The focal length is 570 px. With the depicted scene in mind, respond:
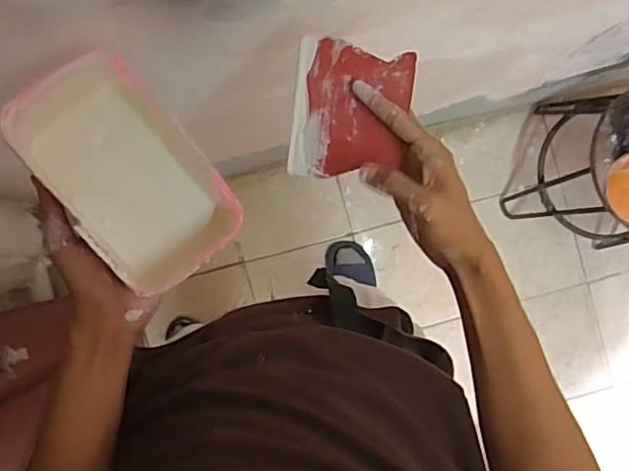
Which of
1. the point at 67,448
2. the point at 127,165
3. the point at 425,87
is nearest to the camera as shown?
the point at 67,448

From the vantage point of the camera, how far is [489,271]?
1.520 ft

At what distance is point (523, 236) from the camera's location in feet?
5.067

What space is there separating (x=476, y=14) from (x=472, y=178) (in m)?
0.858

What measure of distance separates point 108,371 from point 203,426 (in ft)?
0.373

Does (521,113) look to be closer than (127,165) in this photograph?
No

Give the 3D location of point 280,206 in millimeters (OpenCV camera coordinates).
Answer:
(-89, -74, 1493)

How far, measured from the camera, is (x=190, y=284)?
1.428 metres

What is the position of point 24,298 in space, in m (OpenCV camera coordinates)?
(-0.505, 0.110, 1.002)

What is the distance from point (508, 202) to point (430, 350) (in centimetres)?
110.6

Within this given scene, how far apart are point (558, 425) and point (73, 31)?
492 mm

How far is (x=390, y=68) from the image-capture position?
49.6cm

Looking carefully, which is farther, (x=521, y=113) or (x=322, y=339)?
(x=521, y=113)

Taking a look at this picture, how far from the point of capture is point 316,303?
56.5 cm

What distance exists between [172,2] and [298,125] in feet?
0.487

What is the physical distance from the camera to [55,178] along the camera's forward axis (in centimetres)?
48.9

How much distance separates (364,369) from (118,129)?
0.296 metres

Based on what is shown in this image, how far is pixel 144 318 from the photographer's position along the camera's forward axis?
1.618ft

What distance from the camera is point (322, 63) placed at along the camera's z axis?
0.515 metres

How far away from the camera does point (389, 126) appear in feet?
1.570

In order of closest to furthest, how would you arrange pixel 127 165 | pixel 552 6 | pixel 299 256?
pixel 127 165
pixel 552 6
pixel 299 256

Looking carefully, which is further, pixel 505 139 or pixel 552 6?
pixel 505 139

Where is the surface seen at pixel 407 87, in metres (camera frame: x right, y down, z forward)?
(0.080, -0.127, 0.492)
